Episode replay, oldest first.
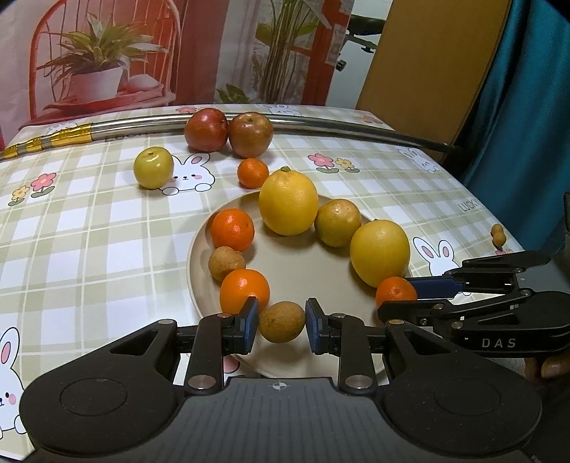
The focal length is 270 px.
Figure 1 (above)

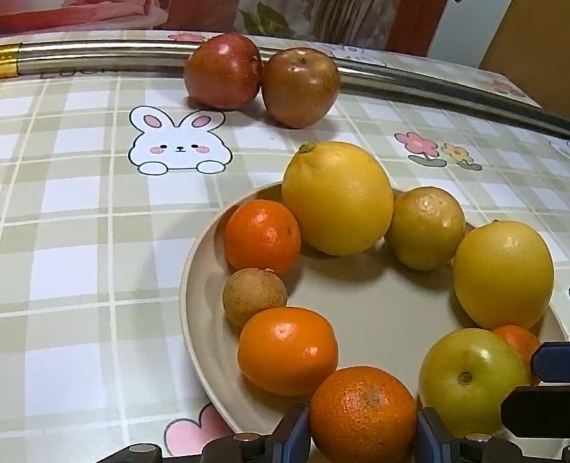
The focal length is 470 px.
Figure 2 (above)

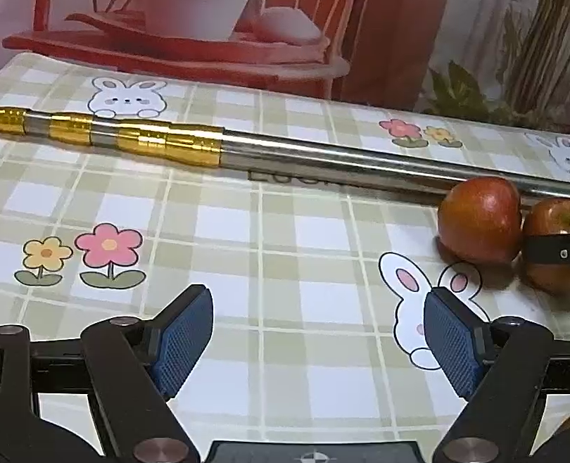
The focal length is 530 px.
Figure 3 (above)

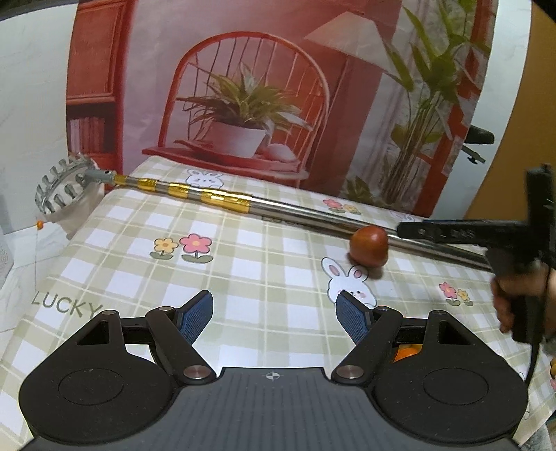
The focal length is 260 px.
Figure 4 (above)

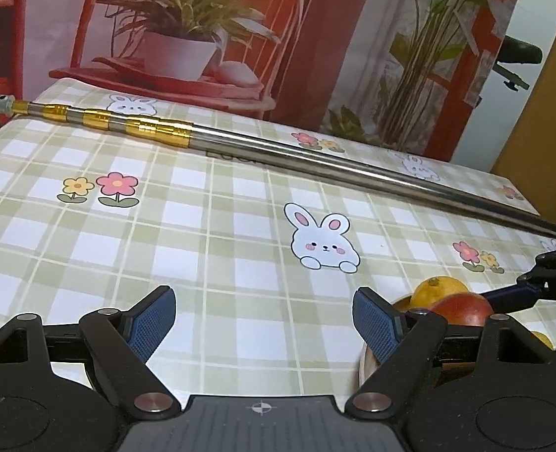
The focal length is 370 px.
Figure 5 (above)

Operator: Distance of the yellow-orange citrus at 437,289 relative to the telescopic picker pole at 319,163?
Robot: Taking depth into account, the telescopic picker pole at 319,163 and the yellow-orange citrus at 437,289 are 231 millimetres apart.
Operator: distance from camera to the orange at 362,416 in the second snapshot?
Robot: The orange at 362,416 in the second snapshot has a depth from the camera of 119 millimetres.
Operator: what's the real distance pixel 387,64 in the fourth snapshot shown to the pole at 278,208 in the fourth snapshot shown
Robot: The straight-line distance between pixel 387,64 in the fourth snapshot shown and the pole at 278,208 in the fourth snapshot shown is 515 millimetres.
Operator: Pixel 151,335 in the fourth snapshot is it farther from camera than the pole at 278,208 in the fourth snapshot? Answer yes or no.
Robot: No.
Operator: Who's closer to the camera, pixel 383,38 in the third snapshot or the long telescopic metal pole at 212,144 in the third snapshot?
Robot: Between the long telescopic metal pole at 212,144 in the third snapshot and pixel 383,38 in the third snapshot, the nearer to the camera turns out to be the long telescopic metal pole at 212,144 in the third snapshot.
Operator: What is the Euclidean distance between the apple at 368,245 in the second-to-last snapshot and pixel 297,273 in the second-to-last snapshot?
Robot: The actual distance between the apple at 368,245 in the second-to-last snapshot and pixel 297,273 in the second-to-last snapshot is close to 104 millimetres.
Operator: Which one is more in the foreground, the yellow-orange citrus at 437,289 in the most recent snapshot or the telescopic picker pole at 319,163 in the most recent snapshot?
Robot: Of the yellow-orange citrus at 437,289 in the most recent snapshot and the telescopic picker pole at 319,163 in the most recent snapshot, the shallower in depth is the yellow-orange citrus.
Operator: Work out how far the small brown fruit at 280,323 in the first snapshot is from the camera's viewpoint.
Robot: The small brown fruit at 280,323 in the first snapshot is at a depth of 129 millimetres.
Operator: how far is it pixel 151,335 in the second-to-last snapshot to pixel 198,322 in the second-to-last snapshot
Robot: The estimated distance from pixel 198,322 in the second-to-last snapshot to pixel 151,335 in the second-to-last snapshot is 36 millimetres.
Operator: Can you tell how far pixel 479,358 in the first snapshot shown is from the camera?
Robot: Along the camera's viewing axis, pixel 479,358 in the first snapshot shown is 58 millimetres out.
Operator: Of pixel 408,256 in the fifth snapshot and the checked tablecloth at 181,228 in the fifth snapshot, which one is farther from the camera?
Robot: Checking the checked tablecloth at 181,228 in the fifth snapshot against pixel 408,256 in the fifth snapshot, the farther from the camera turns out to be pixel 408,256 in the fifth snapshot.
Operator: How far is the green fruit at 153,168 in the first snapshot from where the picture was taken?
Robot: Looking through the camera, the green fruit at 153,168 in the first snapshot is about 242 millimetres away.
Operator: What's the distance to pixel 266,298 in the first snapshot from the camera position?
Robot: By my estimate, pixel 266,298 in the first snapshot is 169 millimetres from the camera.
